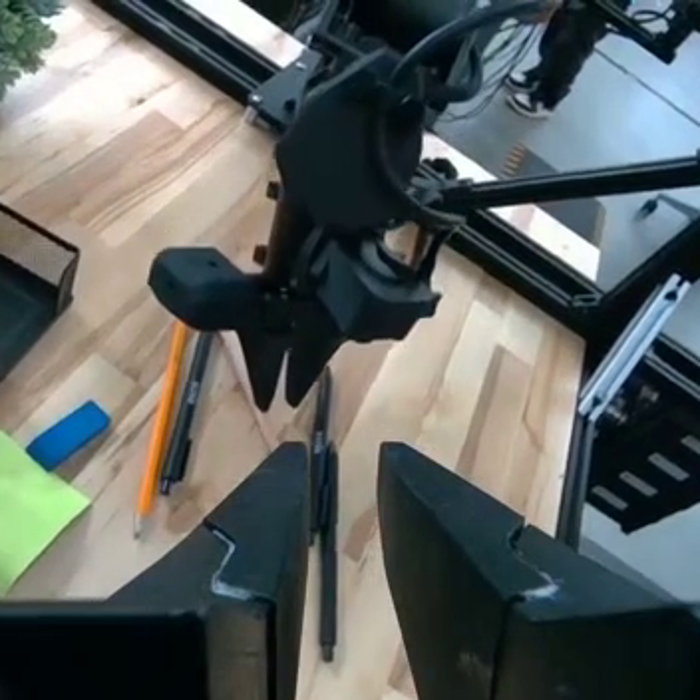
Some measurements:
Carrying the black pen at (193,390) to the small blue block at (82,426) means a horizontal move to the left in the frame.
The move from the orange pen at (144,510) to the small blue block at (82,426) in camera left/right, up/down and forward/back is 3.9cm to the left, 4.8cm up and 1.0cm forward.
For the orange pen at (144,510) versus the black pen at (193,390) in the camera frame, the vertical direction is down.
